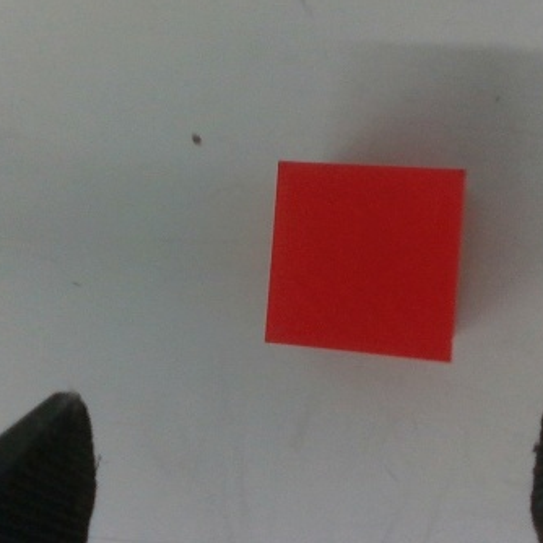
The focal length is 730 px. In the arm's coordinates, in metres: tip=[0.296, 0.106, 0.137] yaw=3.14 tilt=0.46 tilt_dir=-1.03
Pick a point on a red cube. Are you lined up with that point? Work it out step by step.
Red cube: pixel (366, 217)
Where the gripper would land: (392, 357)
Gap right in the picture: about -0.003 m
Gap up in the picture: about 0.043 m
Picture right, in the arm's axes = (cos(yaw), sin(yaw)) = (cos(3.14), sin(3.14)) = (-1.000, 0.002)
Picture up, in the arm's axes = (-sin(yaw), cos(yaw)) = (-0.002, -1.000)
Move = gap right * picture right + gap up * picture up = -0.003 * (-1.000, 0.002) + 0.043 * (-0.002, -1.000) = (0.003, -0.043) m
Goal = tip + move = (0.296, 0.106) + (0.003, -0.043) = (0.299, 0.063) m
Distance to move = sqrt(0.003^2 + (-0.043)^2) = 0.043 m
Lined up (within 0.02 m)? 0.043 >= 0.02, so no
